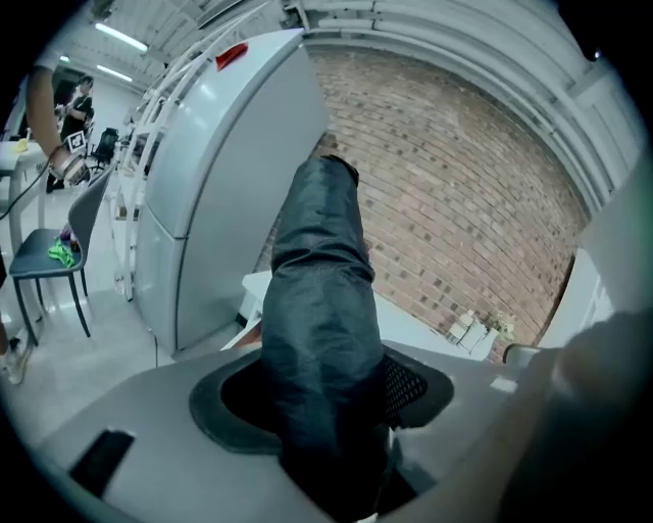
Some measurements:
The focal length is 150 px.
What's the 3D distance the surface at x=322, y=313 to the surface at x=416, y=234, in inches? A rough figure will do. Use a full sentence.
The surface at x=322, y=313 and the surface at x=416, y=234 are 33 inches apart.
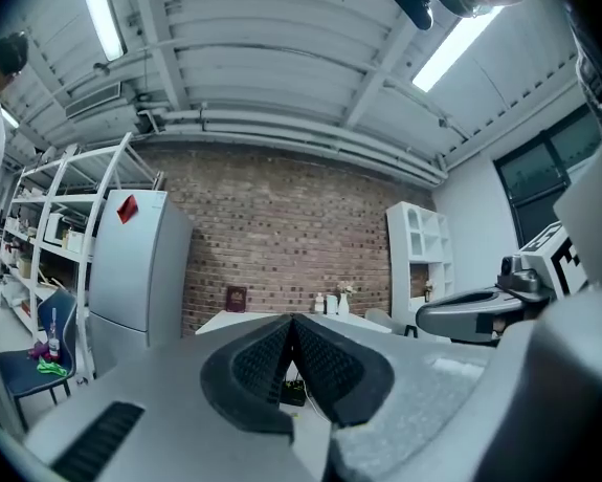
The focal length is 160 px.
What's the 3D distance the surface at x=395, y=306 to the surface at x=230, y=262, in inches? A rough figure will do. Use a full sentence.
The surface at x=395, y=306 and the surface at x=230, y=262 are 69 inches apart.
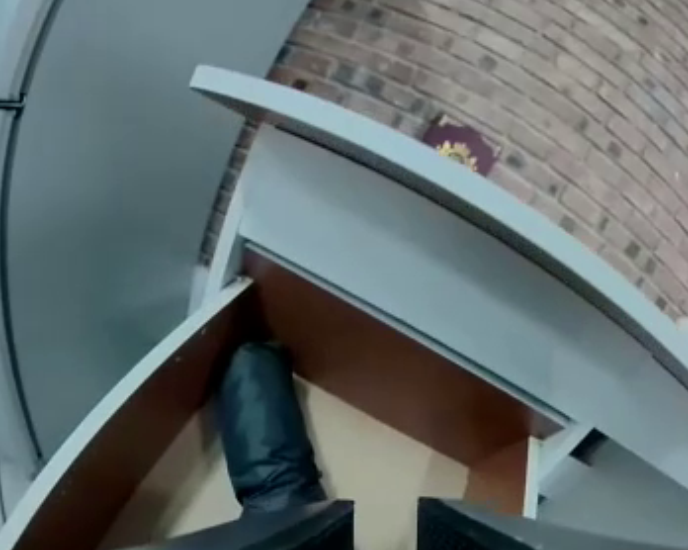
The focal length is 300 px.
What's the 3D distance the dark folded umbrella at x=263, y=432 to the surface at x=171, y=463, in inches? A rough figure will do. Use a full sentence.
The dark folded umbrella at x=263, y=432 and the surface at x=171, y=463 are 4 inches apart.
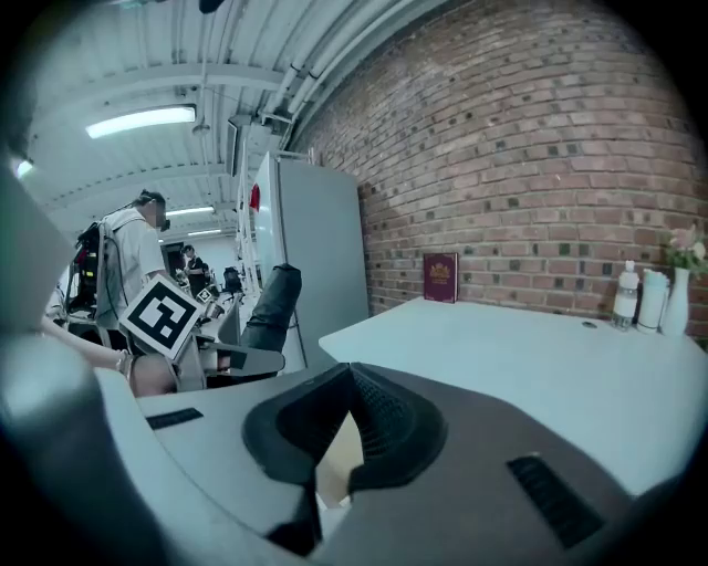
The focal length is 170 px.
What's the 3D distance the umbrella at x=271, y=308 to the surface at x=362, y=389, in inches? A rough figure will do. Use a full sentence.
The umbrella at x=271, y=308 and the surface at x=362, y=389 are 8 inches apart.
